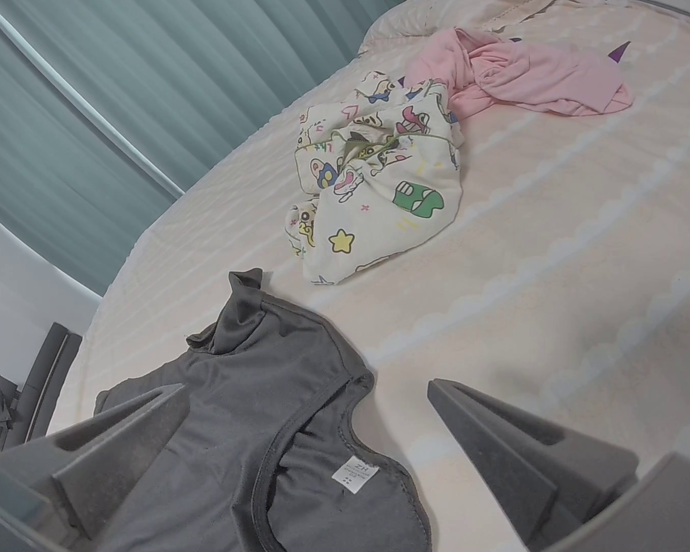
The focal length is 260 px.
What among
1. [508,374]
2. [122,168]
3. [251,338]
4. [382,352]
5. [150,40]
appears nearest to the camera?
[508,374]

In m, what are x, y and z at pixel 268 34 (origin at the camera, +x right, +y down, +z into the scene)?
(-0.330, -1.189, 0.950)

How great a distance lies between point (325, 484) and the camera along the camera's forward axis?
0.521ft

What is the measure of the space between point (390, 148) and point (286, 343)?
0.235 metres

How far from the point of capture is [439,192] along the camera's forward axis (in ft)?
0.766

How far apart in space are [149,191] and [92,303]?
4.878ft

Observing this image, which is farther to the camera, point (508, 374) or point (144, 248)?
point (144, 248)

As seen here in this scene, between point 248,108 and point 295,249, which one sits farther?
point 248,108

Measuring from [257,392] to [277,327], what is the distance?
0.067 m

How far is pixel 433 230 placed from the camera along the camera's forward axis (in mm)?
232

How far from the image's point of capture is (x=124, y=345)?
486mm

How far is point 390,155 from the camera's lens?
0.249 metres

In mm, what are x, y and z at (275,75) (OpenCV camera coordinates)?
(-328, -1036, 1109)

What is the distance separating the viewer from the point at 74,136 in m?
0.946

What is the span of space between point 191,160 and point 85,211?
3.286 feet

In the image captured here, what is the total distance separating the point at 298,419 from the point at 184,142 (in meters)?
1.619

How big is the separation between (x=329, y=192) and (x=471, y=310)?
175mm

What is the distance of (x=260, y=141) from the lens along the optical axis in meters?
0.828

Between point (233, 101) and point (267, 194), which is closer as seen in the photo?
point (267, 194)

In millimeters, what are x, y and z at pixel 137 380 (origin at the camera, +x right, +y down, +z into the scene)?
(-342, 187, 347)

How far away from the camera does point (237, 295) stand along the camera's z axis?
0.858 ft

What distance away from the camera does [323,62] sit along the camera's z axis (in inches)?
44.06

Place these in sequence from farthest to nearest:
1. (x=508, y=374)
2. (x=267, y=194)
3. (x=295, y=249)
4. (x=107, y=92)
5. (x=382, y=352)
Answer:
1. (x=107, y=92)
2. (x=267, y=194)
3. (x=295, y=249)
4. (x=382, y=352)
5. (x=508, y=374)
